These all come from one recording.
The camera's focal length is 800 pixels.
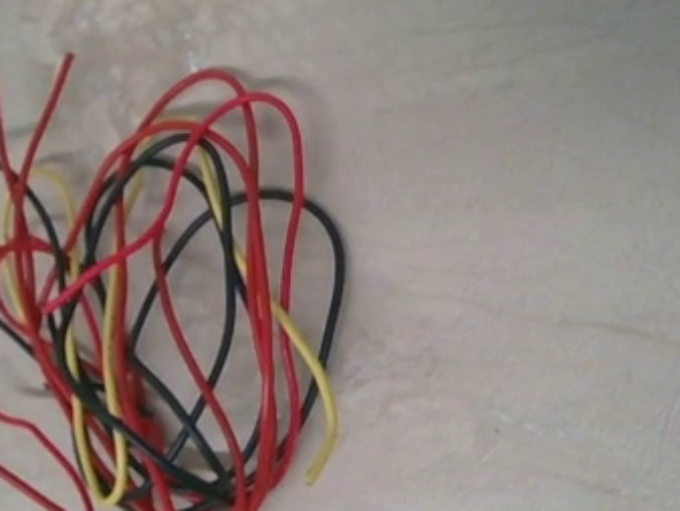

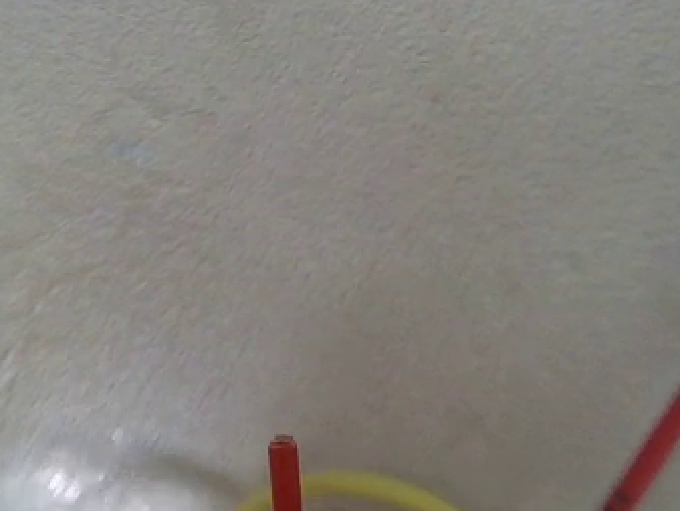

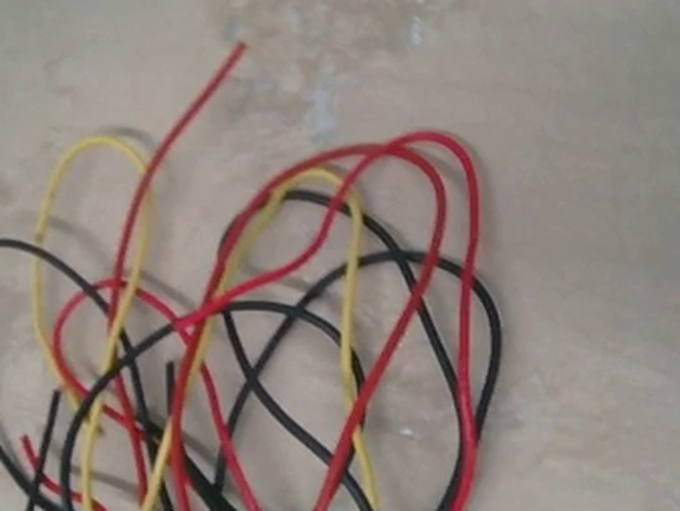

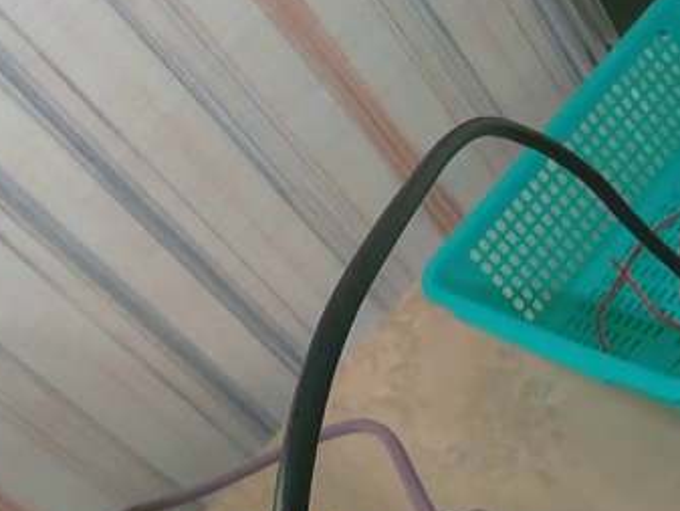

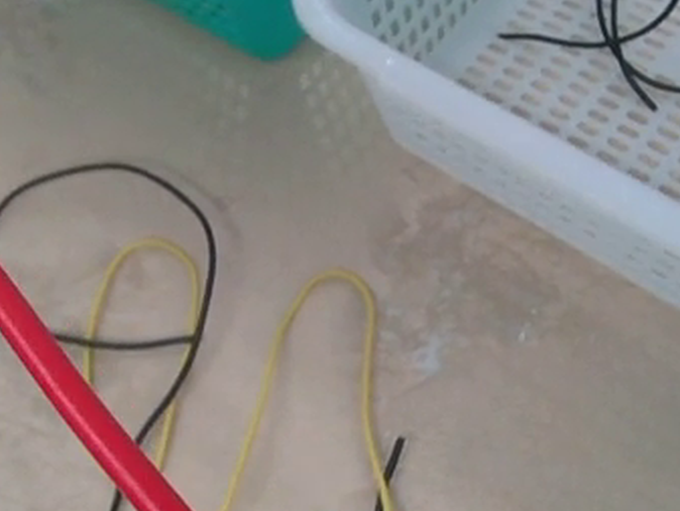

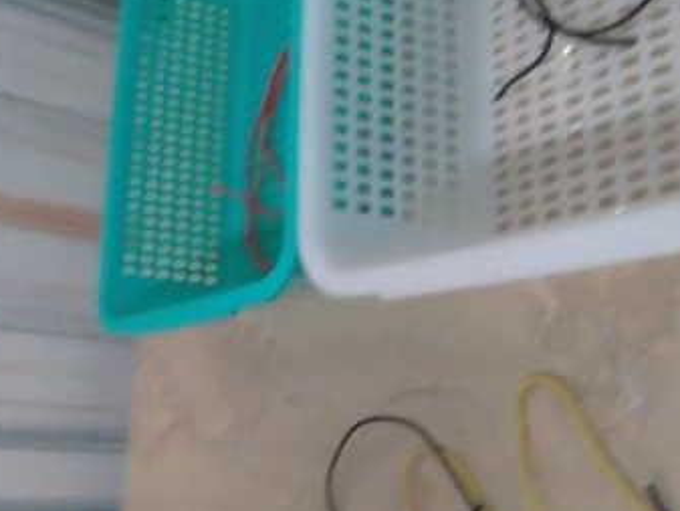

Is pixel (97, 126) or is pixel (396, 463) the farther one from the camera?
pixel (97, 126)
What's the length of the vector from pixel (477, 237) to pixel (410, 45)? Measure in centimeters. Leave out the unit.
11.6
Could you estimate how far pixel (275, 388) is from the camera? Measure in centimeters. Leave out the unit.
59.3
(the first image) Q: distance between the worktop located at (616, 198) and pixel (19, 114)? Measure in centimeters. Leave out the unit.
24.5
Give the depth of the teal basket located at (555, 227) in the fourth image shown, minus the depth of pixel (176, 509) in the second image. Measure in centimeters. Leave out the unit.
52.5
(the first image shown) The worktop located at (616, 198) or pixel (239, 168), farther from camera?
pixel (239, 168)
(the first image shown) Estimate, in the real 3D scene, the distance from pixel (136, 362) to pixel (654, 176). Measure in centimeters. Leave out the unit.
18.7
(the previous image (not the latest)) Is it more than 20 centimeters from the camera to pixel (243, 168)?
Yep
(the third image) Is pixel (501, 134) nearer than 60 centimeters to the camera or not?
Yep
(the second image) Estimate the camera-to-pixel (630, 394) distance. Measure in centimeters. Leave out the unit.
10.5
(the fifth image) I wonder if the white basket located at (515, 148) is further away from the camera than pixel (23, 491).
Nope
